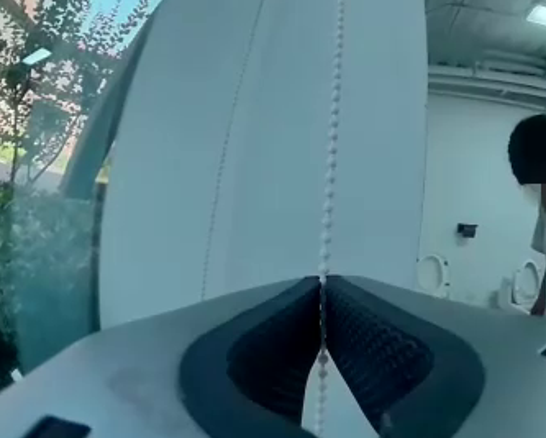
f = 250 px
Input: Pixel (518, 15): more than 70 cm from the lens or not?
A: No
B: Yes
Output: B
Input: How far away from the viewer does pixel (453, 240) sit?
A: 210 cm
B: 388 cm
Output: A
Input: How far back from the lens is pixel (466, 228)?
A: 202 cm
B: 343 cm
C: 119 cm
D: 70 cm
Output: A
Input: Quick one: depth of pixel (435, 92)?
A: 206 cm
B: 314 cm
C: 135 cm
D: 89 cm
Output: A
